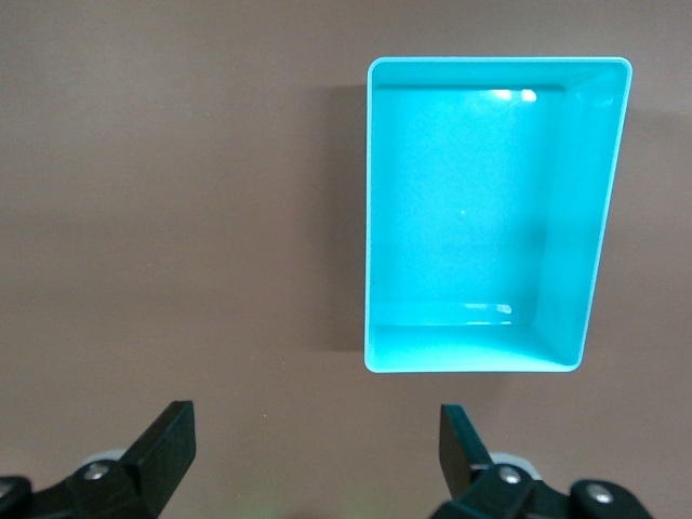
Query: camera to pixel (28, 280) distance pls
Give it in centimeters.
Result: About 54 centimeters.
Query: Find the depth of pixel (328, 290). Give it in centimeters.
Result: Roughly 55 centimeters.
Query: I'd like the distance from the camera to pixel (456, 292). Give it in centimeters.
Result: About 55 centimeters from the camera.
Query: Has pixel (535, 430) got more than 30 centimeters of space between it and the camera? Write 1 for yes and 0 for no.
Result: 1
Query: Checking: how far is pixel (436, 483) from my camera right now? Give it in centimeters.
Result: Looks like 64 centimeters.
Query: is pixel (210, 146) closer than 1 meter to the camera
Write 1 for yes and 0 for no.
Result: 1
